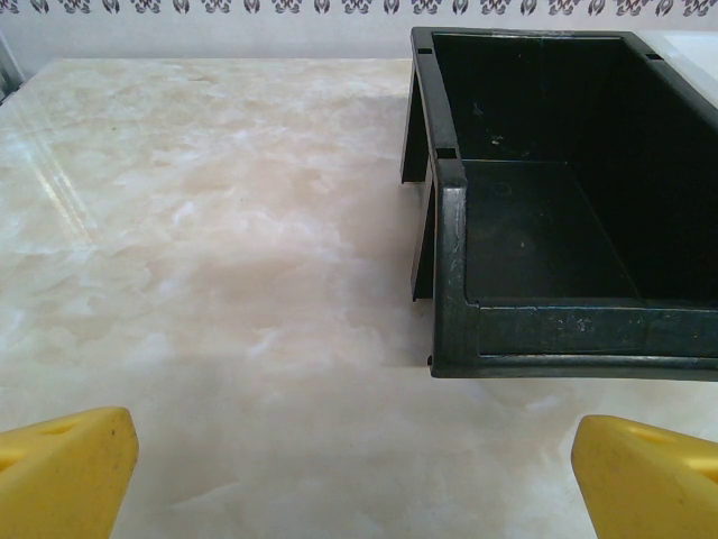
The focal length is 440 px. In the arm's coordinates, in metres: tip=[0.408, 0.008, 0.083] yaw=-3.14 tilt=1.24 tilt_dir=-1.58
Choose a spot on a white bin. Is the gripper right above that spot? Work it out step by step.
White bin: pixel (690, 46)
Spot straight below the gripper: (346, 530)
Error right in the image ~ 0.179 m
Error up in the image ~ 0.211 m
Image right, in the arm's axes = (cos(yaw), sin(yaw)) = (cos(-3.14), sin(-3.14)) = (-1.000, -0.002)
Image up, in the arm's axes = (-sin(yaw), cos(yaw)) = (0.002, -1.000)
Move = error right * image right + error up * image up = 0.179 * (-1.000, -0.002) + 0.211 * (0.002, -1.000) = (-0.179, -0.211) m
Target = tip + move = (0.408, 0.008) + (-0.179, -0.211) = (0.229, -0.203) m
Length of the move = sqrt((-0.179)**2 + (-0.211)**2) = 0.277 m
Lined up (within 0.02 m)? 0.277 >= 0.02, so no
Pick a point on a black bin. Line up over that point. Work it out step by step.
Black bin: pixel (561, 328)
Spot straight below the gripper: (346, 530)
Error right in the image ~ 0.072 m
Error up in the image ~ 0.053 m
Image right, in the arm's axes = (cos(yaw), sin(yaw)) = (cos(-3.14), sin(-3.14)) = (-1.000, -0.002)
Image up, in the arm's axes = (-sin(yaw), cos(yaw)) = (0.002, -1.000)
Move = error right * image right + error up * image up = 0.072 * (-1.000, -0.002) + 0.053 * (0.002, -1.000) = (-0.072, -0.053) m
Target = tip + move = (0.408, 0.008) + (-0.072, -0.053) = (0.336, -0.045) m
Length of the move = sqrt((-0.072)**2 + (-0.053)**2) = 0.089 m
Lined up already (within 0.02 m)? 0.089 >= 0.02, so no
